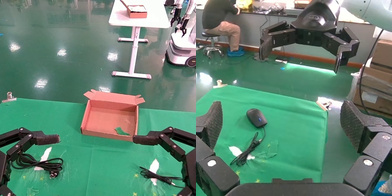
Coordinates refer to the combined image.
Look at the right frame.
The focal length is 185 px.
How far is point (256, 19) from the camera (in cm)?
331.6
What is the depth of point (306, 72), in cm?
287.8
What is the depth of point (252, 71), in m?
2.900
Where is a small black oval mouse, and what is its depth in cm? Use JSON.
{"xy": [256, 117], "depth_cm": 74.4}
